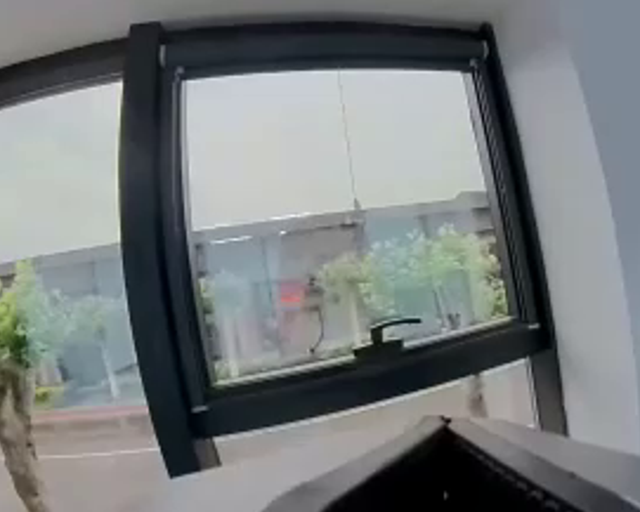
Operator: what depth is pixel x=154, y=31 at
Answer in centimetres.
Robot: 79.9 cm.
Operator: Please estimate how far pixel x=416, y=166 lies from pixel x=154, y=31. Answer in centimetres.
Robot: Somewhere around 73.9 cm.
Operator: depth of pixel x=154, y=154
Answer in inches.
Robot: The depth is 30.4 in.
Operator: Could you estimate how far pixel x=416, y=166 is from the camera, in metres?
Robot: Close to 0.886 m.
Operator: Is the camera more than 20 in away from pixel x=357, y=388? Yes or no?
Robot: yes
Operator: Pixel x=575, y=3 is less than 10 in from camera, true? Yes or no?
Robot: no
